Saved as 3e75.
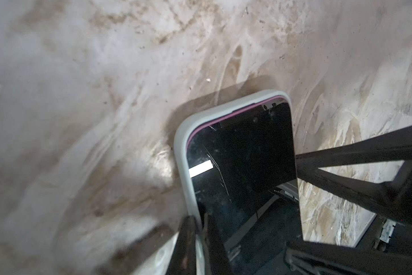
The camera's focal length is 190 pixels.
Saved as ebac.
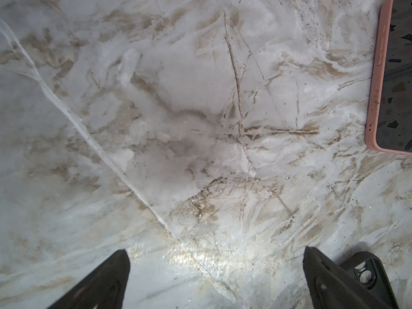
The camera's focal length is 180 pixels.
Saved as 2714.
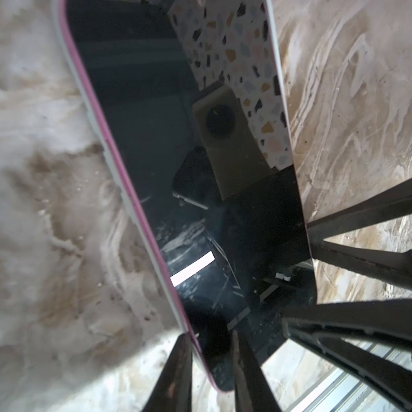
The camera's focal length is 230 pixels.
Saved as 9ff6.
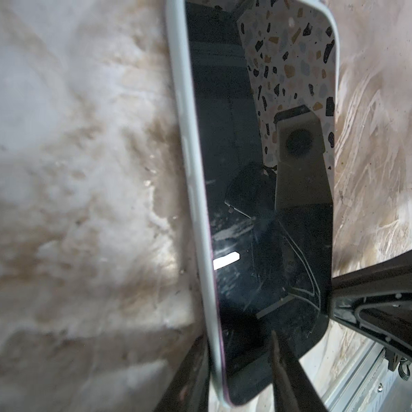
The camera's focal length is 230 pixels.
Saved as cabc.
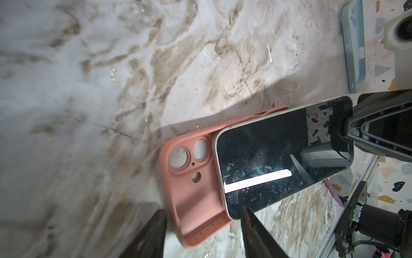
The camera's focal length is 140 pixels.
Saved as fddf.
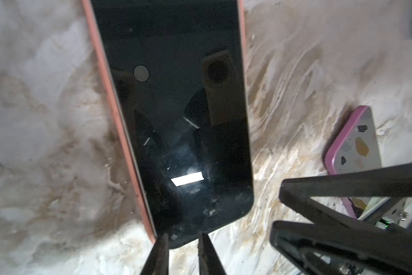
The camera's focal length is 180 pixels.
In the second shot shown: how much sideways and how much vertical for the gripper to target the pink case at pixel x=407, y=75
right by 7.9 inches; up by 3.1 inches

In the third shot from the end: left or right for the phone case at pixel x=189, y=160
left

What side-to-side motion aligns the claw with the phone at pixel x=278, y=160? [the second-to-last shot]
right by 2.7 inches

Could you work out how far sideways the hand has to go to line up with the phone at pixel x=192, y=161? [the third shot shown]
left by 0.3 inches

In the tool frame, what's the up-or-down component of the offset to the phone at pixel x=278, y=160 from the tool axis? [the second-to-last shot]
up by 0.5 inches

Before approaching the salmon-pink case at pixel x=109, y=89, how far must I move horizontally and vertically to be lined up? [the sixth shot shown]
left by 1.3 inches; up by 2.8 inches

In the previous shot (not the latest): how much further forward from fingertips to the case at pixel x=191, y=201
roughly 0.5 inches

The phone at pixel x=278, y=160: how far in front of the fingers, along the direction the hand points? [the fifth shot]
roughly 1.7 inches

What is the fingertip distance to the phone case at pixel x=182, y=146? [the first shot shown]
roughly 1.6 inches

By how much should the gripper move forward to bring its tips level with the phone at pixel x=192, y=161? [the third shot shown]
roughly 1.1 inches

